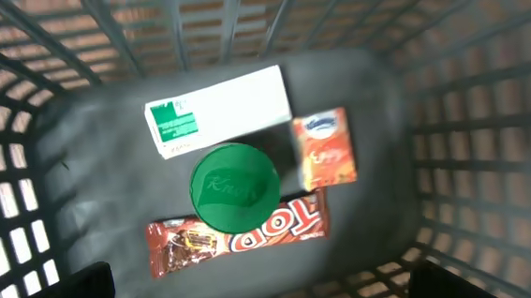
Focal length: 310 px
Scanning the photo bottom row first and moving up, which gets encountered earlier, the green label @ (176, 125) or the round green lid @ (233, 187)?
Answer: the round green lid
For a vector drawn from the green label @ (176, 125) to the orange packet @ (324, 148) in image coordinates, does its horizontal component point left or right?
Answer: right
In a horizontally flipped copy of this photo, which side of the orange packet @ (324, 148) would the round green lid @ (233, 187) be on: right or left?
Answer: right
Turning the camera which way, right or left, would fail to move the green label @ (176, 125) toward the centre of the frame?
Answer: right
